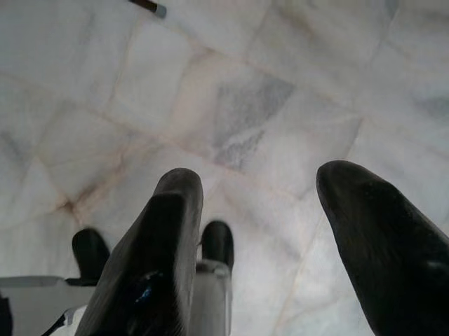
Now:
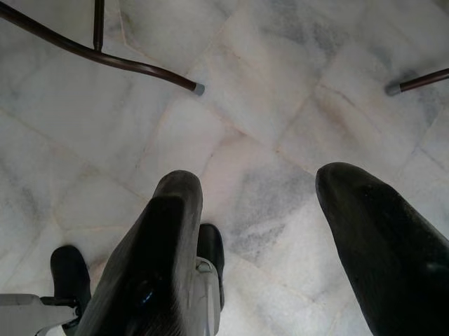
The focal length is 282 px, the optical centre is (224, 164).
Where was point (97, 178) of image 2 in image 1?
[73, 112]
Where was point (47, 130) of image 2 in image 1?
[16, 73]
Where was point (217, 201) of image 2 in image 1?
[195, 117]
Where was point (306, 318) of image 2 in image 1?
[295, 215]
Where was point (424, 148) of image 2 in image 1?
[389, 40]
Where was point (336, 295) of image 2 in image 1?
hidden
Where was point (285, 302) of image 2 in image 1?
[273, 203]
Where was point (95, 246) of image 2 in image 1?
[82, 177]
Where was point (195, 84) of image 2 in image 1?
[156, 5]
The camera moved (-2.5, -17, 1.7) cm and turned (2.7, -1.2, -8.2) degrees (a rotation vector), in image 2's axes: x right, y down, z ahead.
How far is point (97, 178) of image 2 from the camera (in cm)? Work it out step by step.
Same point in image 1: (73, 112)
Lens distortion: small
Without the rotation = (73, 112) rotated by (-2.7, 1.2, 8.2) degrees = (90, 106)
Shift in y = 106 − 178 = -72 px
Pixels from centre = 106 − 164 = -58 px
Depth = (focal length × move down − pixels from centre × move ahead) ÷ shift = (282 × (-17) − (-58) × 1.7) ÷ (-72) = (-4794 − (-98.6)) ÷ (-72) = -4695.4 ÷ (-72) = 65.2 cm
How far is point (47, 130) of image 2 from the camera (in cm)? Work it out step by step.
Same point in image 1: (16, 73)
Lens distortion: small
Without the rotation = (16, 73) rotated by (-2.7, 1.2, 8.2) degrees = (42, 61)
Shift in y = 61 − 130 = -69 px
Pixels from centre = 61 − 164 = -103 px
Depth = (focal length × move down − pixels from centre × move ahead) ÷ shift = (282 × (-17) − (-103) × 1.7) ÷ (-69) = (-4794 − (-175.1)) ÷ (-69) = -4618.9 ÷ (-69) = 66.9 cm
